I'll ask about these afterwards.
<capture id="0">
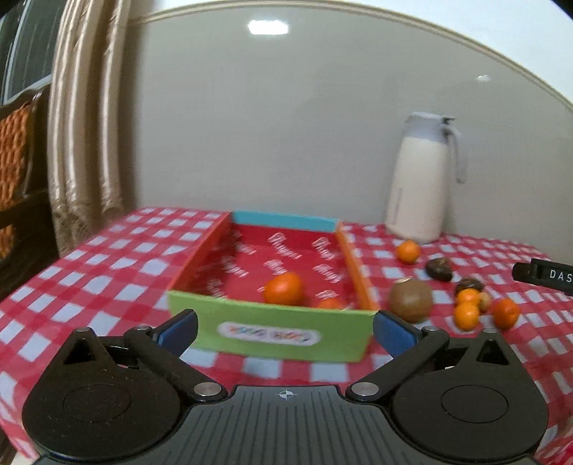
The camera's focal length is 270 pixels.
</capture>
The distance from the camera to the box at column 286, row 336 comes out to 19 centimeters.
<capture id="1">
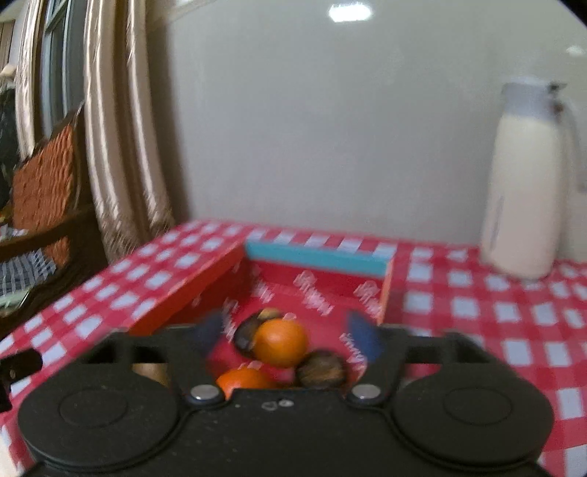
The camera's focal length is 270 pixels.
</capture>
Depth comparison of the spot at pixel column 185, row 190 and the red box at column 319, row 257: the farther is the spot at pixel column 185, row 190.
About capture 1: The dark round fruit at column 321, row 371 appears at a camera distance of 17 centimeters.
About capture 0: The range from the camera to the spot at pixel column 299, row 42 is 51 centimeters.
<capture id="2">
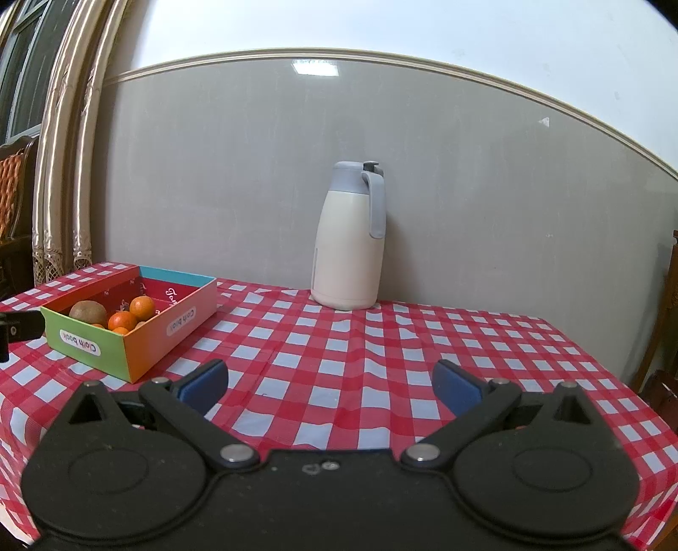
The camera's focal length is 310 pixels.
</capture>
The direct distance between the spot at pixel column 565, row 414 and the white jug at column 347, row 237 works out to 48 centimeters.
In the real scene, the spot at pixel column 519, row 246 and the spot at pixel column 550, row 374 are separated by 36 centimeters, point to point.
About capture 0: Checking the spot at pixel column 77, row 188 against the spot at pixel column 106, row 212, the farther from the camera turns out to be the spot at pixel column 106, row 212.
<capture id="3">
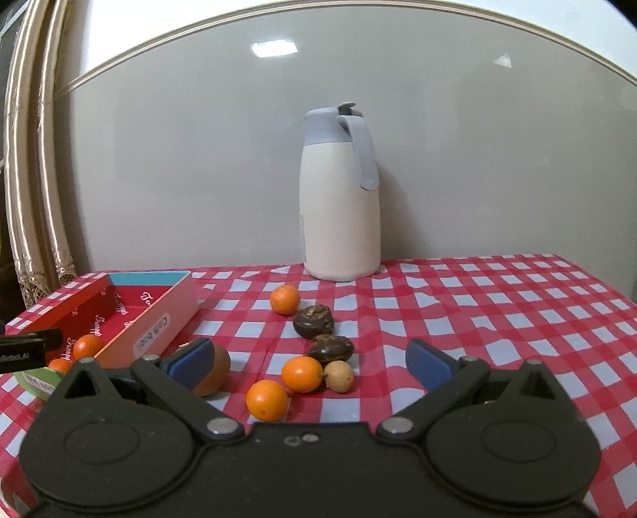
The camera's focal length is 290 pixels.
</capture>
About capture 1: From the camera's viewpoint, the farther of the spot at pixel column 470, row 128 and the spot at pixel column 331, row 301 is the spot at pixel column 470, row 128.
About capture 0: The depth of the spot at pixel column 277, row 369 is 20 centimeters.
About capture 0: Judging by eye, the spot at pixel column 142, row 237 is 42 centimeters from the camera.
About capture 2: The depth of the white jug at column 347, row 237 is 54 centimeters.
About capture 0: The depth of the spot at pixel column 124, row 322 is 22 centimeters.
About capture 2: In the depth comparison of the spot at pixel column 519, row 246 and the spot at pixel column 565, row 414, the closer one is the spot at pixel column 565, row 414.
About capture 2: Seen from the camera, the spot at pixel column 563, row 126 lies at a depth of 55 centimeters.
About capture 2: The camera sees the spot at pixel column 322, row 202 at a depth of 66 centimeters.
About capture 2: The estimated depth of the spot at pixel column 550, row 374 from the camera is 38 centimeters.
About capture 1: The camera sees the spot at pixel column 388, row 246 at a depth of 40 centimeters.
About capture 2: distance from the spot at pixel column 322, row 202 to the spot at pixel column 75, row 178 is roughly 69 centimeters
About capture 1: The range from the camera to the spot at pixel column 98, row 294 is 33 centimeters.
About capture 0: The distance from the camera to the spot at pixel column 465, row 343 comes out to 8 centimeters.
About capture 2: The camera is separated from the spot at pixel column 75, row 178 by 61 centimeters.
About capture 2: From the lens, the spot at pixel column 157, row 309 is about 46 centimeters away.
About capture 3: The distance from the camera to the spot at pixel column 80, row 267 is 66 centimeters.
